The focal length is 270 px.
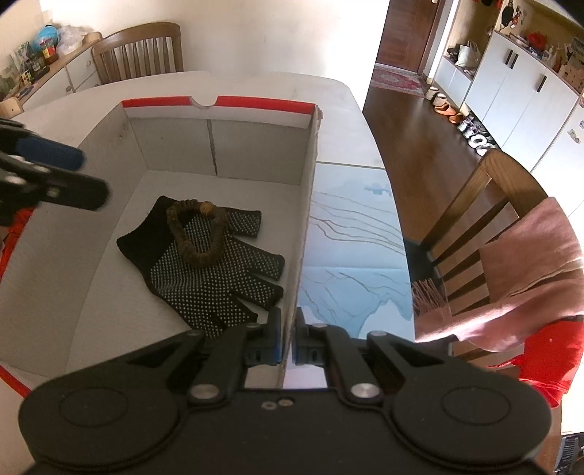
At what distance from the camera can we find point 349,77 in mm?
1080

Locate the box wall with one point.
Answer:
(305, 219)

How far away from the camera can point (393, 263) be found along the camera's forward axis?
269mm

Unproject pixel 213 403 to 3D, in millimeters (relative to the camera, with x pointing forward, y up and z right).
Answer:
(52, -33, -16)

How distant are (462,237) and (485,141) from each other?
1.736 metres

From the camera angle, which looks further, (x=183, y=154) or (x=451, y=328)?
(x=451, y=328)

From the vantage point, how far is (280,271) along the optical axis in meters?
0.246

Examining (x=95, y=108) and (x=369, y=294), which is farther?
(x=95, y=108)

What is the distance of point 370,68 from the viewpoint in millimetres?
1025

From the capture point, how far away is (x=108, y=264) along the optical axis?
9.48 inches

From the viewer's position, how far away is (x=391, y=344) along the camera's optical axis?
78mm

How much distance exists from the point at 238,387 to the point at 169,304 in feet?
0.600

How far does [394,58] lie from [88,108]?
9.817ft

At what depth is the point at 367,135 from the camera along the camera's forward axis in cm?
37.7

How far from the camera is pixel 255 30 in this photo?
34.74 inches

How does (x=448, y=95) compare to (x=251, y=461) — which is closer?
(x=251, y=461)

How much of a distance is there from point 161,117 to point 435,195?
58.74 inches

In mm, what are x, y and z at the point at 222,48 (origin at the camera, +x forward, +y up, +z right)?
(949, 899, -281)
